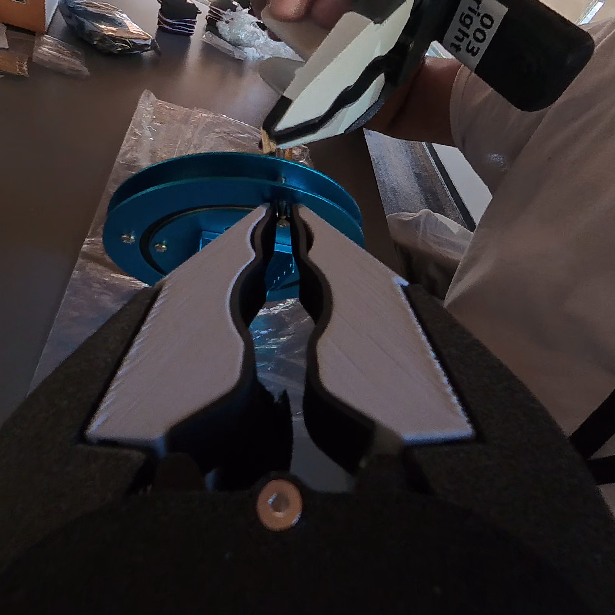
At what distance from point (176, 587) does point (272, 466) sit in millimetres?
157

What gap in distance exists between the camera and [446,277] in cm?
57.3

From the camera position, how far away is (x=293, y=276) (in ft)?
0.630

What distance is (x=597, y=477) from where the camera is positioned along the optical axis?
29.4cm

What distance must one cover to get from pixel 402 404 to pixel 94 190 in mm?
255

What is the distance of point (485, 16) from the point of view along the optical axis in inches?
8.31

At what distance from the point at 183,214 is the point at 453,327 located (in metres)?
0.110

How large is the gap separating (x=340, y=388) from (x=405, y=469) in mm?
16

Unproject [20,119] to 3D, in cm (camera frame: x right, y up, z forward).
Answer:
(-20.5, 13.5, 25.7)

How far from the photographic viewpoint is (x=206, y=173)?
0.463 ft

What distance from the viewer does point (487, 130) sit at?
37.2cm

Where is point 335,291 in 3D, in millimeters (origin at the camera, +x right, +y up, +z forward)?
(6, 5, 95)

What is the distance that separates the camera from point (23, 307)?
0.190 metres

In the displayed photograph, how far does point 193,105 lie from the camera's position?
0.367 m

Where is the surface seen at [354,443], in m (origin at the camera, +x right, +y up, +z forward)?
(0.008, -0.022, 0.075)

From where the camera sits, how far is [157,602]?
0.048 metres
